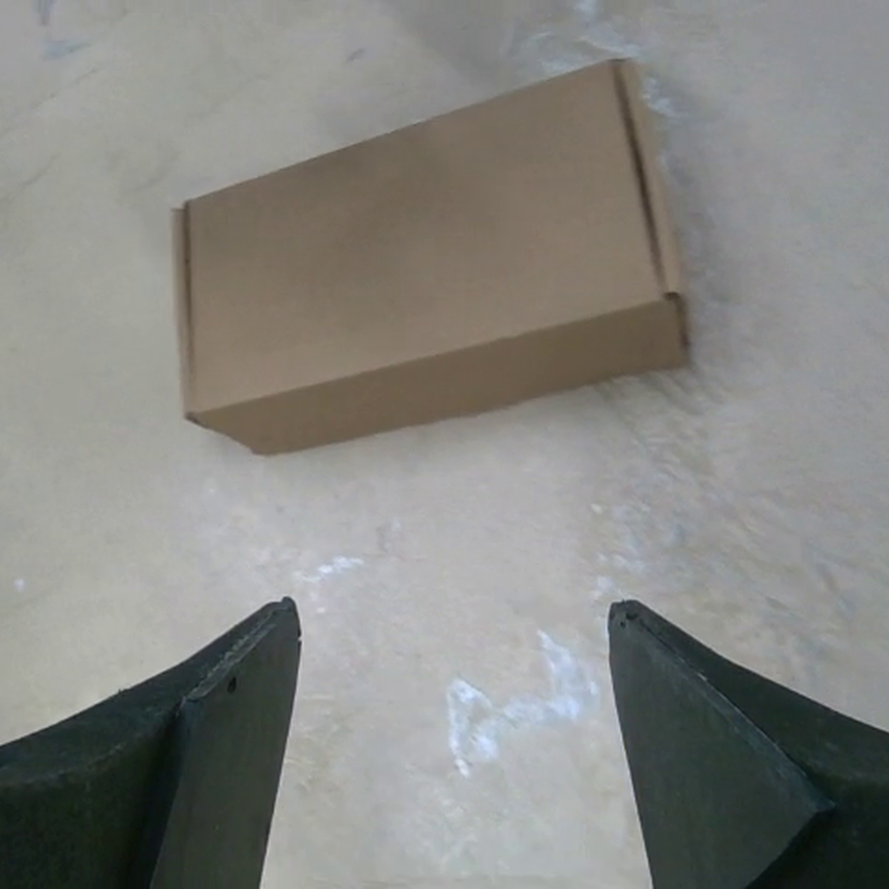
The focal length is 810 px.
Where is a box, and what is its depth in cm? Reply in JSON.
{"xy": [430, 278], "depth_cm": 27.5}
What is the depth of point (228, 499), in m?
0.343
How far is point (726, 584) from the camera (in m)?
0.274
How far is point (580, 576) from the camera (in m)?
0.290
